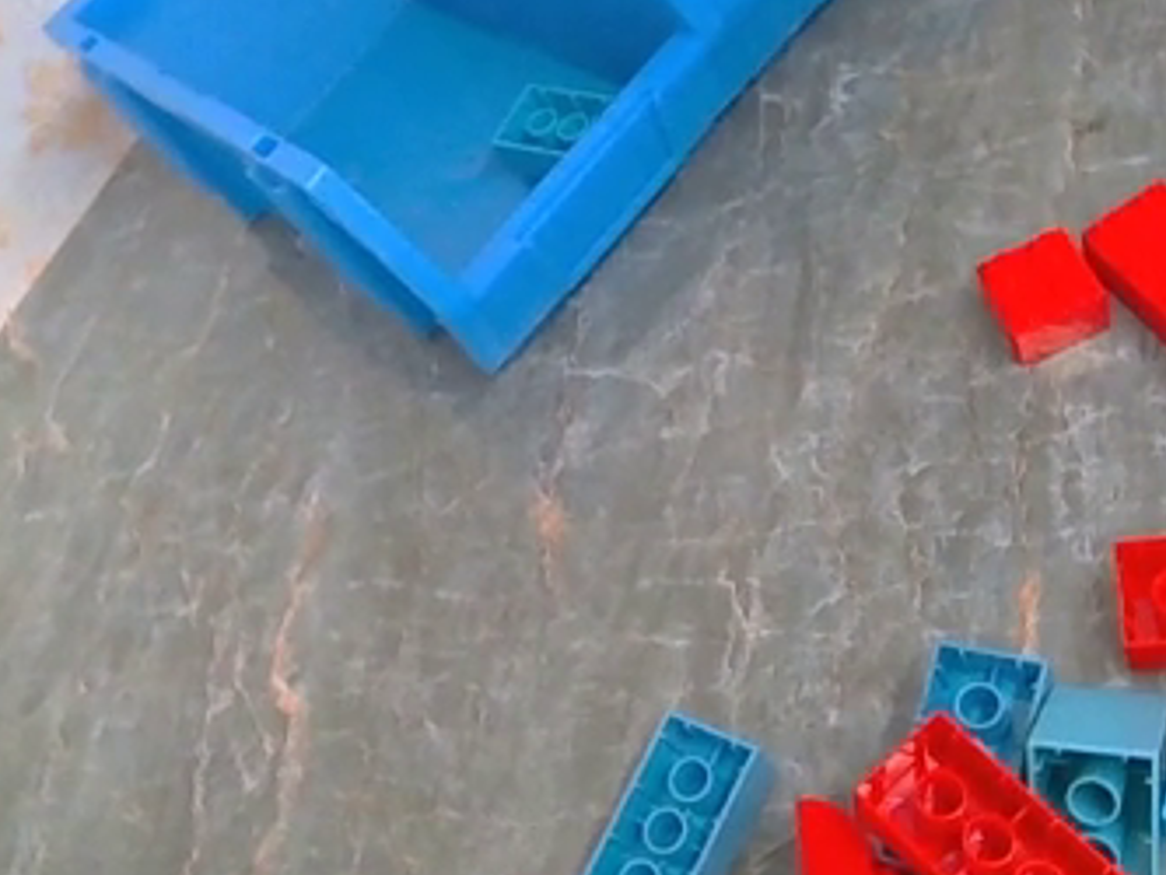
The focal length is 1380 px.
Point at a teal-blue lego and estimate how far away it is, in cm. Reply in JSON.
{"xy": [1101, 736], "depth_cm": 34.5}
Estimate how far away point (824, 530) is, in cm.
44.4
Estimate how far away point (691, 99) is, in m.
0.508
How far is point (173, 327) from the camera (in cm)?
61.5
